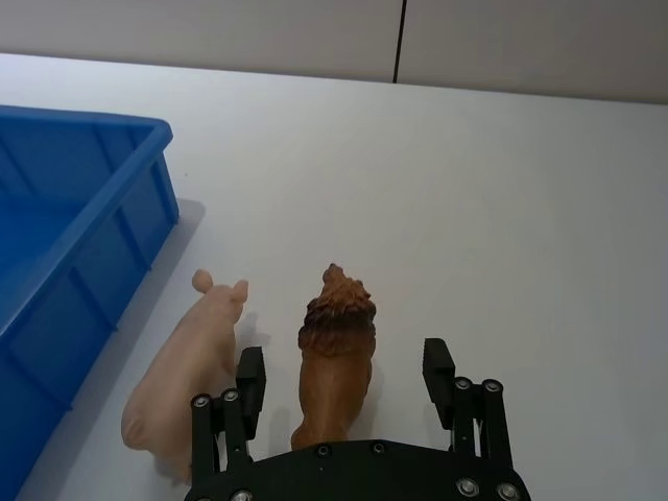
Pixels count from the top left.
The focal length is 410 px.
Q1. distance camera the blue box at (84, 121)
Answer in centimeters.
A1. 26.6

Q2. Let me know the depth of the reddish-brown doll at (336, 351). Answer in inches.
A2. 6.4

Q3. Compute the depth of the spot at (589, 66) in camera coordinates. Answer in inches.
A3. 17.5

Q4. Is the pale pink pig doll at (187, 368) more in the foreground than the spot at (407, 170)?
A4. yes

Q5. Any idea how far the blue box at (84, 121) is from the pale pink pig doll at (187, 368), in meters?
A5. 0.194

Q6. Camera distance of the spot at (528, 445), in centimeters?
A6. 20.2

